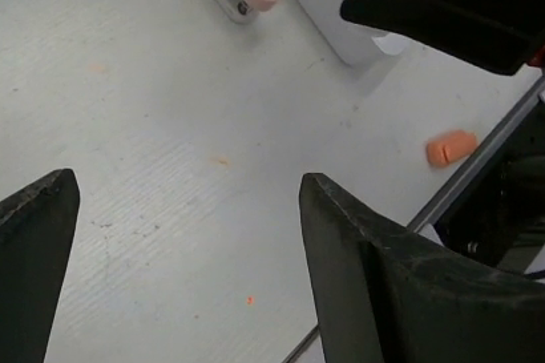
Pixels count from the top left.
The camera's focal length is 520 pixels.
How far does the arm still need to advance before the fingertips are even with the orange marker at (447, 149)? 18.2 centimetres
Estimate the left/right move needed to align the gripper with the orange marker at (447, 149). 20.9 centimetres to the right
